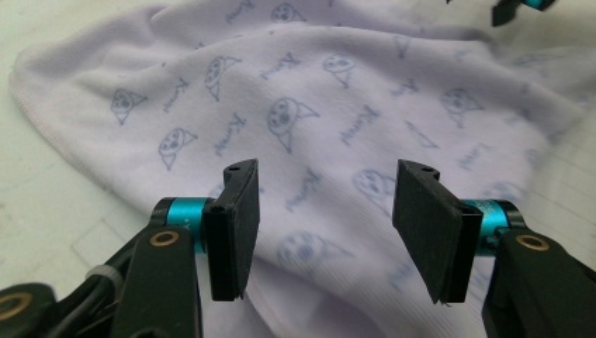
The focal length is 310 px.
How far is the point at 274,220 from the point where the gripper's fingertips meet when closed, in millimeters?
57

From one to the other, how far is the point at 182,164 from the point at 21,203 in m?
0.09

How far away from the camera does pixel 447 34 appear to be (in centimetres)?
27.6

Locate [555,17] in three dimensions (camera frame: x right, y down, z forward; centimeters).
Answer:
(25.6, -15.0, 30.1)

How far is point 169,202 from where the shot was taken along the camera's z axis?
8.5 cm

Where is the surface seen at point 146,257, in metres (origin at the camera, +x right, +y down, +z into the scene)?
(-0.032, 0.019, 0.064)

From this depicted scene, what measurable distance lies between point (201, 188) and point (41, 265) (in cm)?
9.0

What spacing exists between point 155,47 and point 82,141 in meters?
0.10

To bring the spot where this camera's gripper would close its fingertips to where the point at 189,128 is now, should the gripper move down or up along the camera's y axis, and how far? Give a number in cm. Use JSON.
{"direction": "up", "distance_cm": 3.4}

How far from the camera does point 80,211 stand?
0.17m

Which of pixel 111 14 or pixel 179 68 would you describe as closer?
pixel 179 68

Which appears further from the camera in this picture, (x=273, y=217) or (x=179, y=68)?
(x=179, y=68)

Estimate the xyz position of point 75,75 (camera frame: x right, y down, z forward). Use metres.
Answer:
(-0.170, -0.071, 0.231)

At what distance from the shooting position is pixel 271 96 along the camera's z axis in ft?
0.66

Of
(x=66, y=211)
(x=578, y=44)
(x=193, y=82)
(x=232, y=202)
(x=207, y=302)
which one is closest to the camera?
(x=232, y=202)

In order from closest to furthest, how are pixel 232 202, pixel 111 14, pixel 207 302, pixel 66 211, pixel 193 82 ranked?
pixel 232 202 → pixel 207 302 → pixel 66 211 → pixel 193 82 → pixel 111 14

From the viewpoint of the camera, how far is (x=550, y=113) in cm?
21.3

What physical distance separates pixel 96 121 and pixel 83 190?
0.173 ft

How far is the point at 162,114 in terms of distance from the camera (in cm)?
20.9

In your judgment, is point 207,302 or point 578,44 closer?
point 207,302

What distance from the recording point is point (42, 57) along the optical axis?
22.6 cm

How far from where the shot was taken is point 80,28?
26.6 cm

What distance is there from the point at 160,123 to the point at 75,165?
58mm

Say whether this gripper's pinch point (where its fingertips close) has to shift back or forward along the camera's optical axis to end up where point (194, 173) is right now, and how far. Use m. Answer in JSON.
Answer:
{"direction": "forward", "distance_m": 0.069}

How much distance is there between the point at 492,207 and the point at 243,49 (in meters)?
0.20

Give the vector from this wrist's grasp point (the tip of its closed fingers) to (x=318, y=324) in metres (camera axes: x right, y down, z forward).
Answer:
(-0.001, 0.058, 0.014)

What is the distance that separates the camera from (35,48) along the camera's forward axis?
0.756 feet
